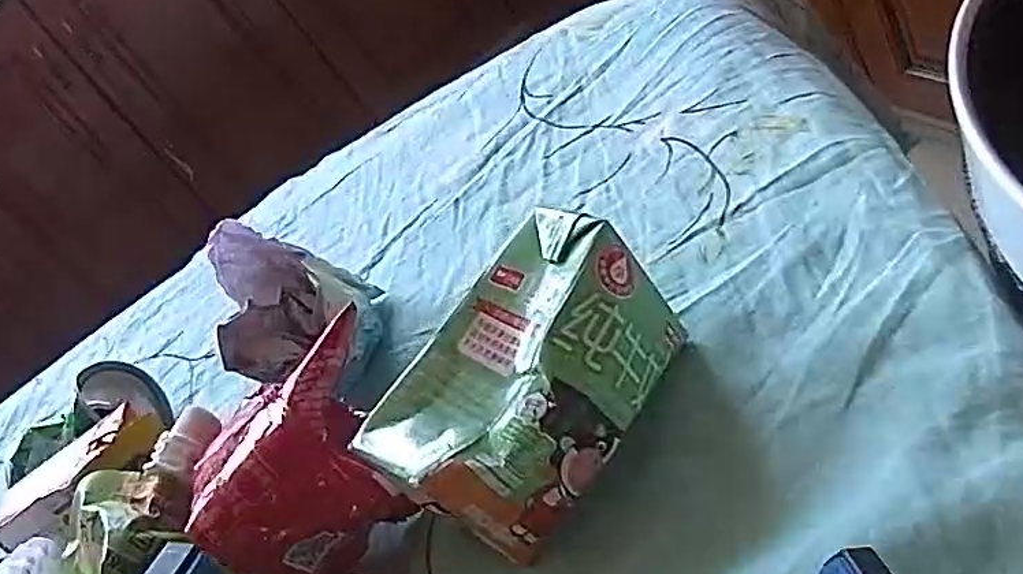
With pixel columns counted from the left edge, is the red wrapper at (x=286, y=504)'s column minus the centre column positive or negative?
Negative.
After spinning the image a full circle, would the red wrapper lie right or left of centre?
Left.
